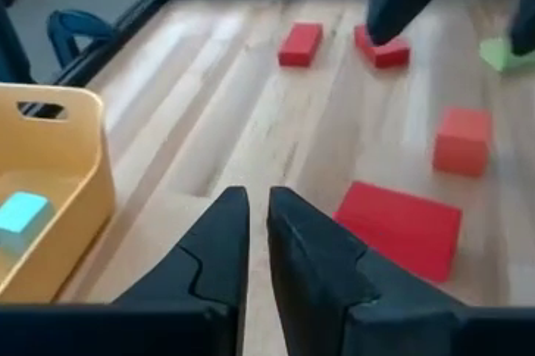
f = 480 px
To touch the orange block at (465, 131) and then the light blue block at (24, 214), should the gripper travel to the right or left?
left

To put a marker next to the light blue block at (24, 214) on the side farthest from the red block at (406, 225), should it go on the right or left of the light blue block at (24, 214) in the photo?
left

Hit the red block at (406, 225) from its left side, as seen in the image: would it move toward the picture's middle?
no

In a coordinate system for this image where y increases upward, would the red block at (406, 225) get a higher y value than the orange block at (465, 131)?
no

